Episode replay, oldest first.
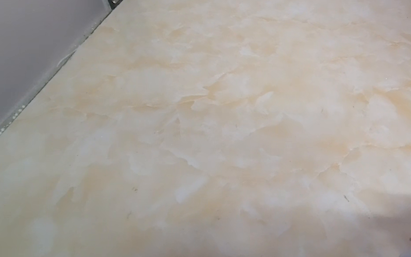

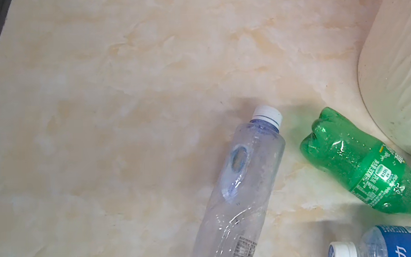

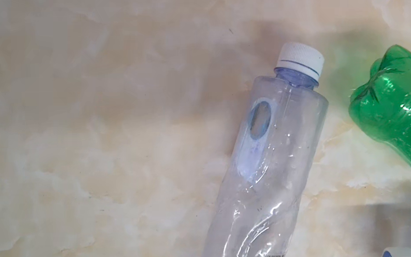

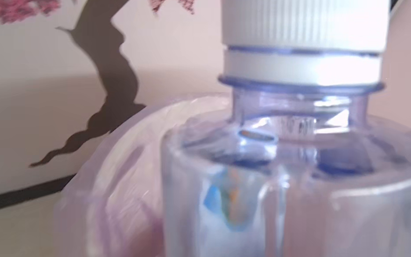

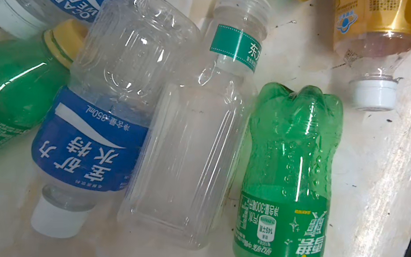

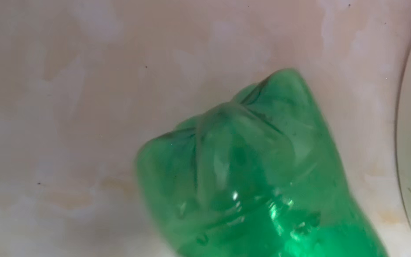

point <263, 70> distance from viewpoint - 12.7 cm
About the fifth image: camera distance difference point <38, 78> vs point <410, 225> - 4.2 cm
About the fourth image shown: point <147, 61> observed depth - 52.7 cm
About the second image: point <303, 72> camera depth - 36.6 cm
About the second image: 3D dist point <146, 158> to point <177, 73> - 10.5 cm
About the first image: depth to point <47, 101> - 28.9 cm
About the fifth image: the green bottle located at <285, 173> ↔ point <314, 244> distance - 4.4 cm
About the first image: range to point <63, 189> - 22.5 cm
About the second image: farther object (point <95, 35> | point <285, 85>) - Point <95, 35>
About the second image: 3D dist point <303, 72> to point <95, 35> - 26.4 cm
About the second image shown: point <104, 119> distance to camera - 37.1 cm
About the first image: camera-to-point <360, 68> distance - 25.1 cm
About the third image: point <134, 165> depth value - 25.0 cm
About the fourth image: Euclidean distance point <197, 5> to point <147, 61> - 11.9 cm
